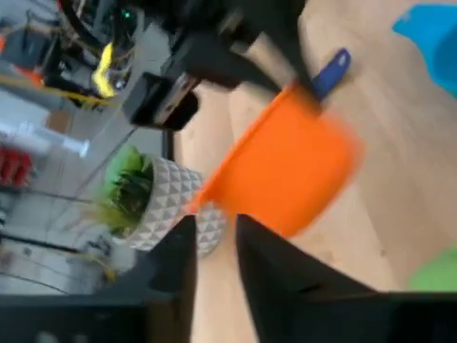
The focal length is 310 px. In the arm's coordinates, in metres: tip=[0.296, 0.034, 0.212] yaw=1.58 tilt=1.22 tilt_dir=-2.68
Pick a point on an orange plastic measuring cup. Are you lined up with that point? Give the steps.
Orange plastic measuring cup: at (276, 182)
Spot straight below the gripper: (441, 318)
Offset right in the picture ≈ 0.001 m
Offset up in the picture ≈ 0.036 m
Picture right, in the arm's axes = (cos(yaw), sin(yaw)) = (cos(1.58), sin(1.58)) = (-0.009, 1.000)
Picture up, in the arm's axes = (-sin(yaw), cos(yaw)) = (-1.000, -0.009)
Move = offset right * picture right + offset up * picture up = 0.001 * (-0.009, 1.000) + 0.036 * (-1.000, -0.009) = (-0.036, 0.001) m
New position = tip + move = (0.296, 0.034) + (-0.036, 0.001) = (0.260, 0.035) m
Length of the move = sqrt((-0.036)^2 + 0.001^2) = 0.036 m
Lined up (within 0.02 m)? 0.036 >= 0.02, so no
